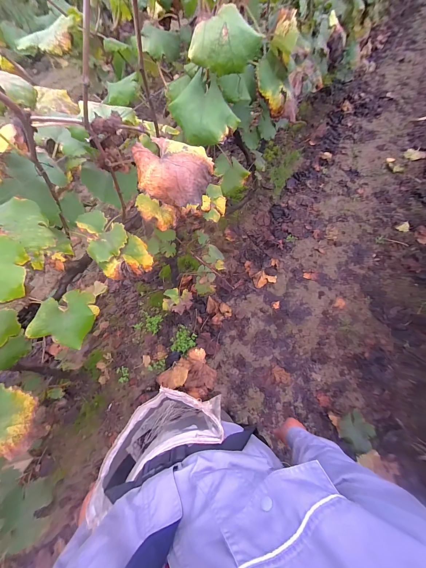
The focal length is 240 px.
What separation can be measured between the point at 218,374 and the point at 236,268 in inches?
29.51

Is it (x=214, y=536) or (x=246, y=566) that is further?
(x=214, y=536)

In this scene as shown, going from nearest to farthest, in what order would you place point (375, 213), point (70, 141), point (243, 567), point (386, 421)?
point (243, 567) < point (70, 141) < point (386, 421) < point (375, 213)

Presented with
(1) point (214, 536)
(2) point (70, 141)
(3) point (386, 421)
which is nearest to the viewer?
(1) point (214, 536)

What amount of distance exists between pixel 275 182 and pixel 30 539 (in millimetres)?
2229

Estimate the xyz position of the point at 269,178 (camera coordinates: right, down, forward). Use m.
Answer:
(0.460, -0.855, 1.916)

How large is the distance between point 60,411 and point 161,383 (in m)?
0.543

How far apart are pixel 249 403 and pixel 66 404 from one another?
0.999 m

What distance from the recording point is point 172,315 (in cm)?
157.1

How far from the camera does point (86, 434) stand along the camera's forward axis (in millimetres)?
1242

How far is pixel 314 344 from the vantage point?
1.365 m

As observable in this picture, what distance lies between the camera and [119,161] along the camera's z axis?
630 millimetres

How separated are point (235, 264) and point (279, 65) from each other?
1144 millimetres

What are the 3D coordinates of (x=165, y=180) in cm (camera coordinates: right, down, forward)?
(-9.8, -21.3, 48.7)

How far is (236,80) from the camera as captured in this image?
2.463 ft

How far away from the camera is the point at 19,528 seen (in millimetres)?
697

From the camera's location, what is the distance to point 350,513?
215mm

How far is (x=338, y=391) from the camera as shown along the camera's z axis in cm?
119.5

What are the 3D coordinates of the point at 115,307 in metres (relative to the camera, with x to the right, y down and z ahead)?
(-0.676, 0.161, 1.647)

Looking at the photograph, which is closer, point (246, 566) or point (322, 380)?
point (246, 566)

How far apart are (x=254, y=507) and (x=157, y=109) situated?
134.5 centimetres

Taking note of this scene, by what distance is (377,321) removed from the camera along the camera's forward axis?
1.282 metres

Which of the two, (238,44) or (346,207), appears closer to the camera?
(238,44)
